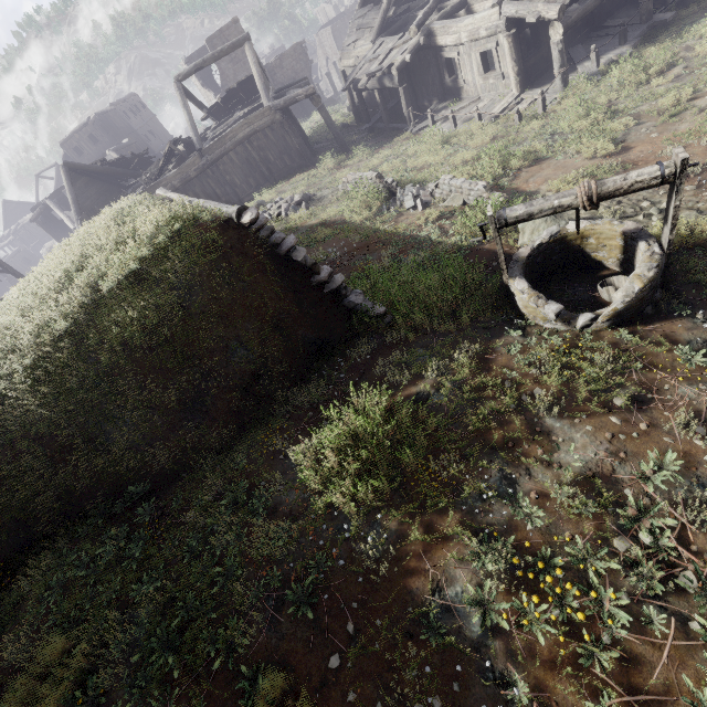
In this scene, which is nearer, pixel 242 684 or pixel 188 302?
pixel 242 684

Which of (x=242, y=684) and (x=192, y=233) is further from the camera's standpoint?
(x=192, y=233)

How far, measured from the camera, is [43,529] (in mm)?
5250

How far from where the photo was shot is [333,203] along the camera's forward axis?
44.6ft

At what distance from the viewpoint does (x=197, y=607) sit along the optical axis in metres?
3.95

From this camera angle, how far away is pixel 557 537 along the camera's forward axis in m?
3.43

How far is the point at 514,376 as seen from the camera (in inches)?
197

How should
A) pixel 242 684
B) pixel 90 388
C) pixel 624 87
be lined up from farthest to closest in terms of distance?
pixel 624 87
pixel 90 388
pixel 242 684

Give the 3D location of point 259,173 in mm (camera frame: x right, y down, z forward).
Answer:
(-5465, -10386, 20453)

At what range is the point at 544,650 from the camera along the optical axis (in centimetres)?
294

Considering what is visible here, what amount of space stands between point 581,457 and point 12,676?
6.70m

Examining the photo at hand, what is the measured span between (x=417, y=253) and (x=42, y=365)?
7.55 meters

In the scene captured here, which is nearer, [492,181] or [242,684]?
[242,684]

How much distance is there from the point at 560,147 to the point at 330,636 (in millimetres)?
12494

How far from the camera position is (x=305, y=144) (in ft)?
71.8

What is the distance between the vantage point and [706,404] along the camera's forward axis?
3.98m

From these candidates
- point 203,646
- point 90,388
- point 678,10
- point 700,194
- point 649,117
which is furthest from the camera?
point 678,10

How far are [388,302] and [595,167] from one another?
682 centimetres

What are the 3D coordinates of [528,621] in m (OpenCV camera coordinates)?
(1.51, 2.31, 3.05)

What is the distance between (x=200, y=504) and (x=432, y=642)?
339 cm

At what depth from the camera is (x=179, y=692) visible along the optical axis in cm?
341

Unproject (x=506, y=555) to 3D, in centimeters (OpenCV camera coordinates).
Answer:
(149, 197, 345)

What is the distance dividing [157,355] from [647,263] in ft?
23.6
